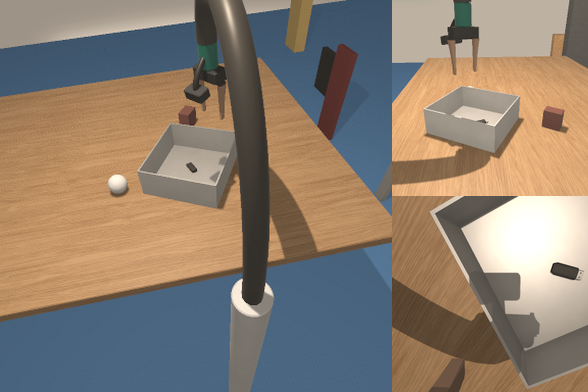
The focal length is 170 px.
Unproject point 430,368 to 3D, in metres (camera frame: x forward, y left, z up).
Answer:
(0.344, 0.115, -0.146)

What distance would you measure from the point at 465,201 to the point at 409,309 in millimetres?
215

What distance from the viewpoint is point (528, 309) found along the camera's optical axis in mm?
287

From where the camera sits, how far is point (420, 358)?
13.47 inches

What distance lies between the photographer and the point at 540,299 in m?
0.28

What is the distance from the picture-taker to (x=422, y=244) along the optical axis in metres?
0.29

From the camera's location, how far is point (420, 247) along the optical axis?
29.5cm

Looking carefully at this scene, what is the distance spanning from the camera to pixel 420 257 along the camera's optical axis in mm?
299

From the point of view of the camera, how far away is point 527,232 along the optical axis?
0.26 m

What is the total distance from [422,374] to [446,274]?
208 mm

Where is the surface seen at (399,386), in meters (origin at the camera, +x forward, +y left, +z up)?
(0.363, 0.181, -0.187)

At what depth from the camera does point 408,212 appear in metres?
0.29

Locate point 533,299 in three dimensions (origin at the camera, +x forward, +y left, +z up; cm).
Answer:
(28.2, -7.4, -0.9)

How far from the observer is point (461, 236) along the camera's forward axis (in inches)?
10.07
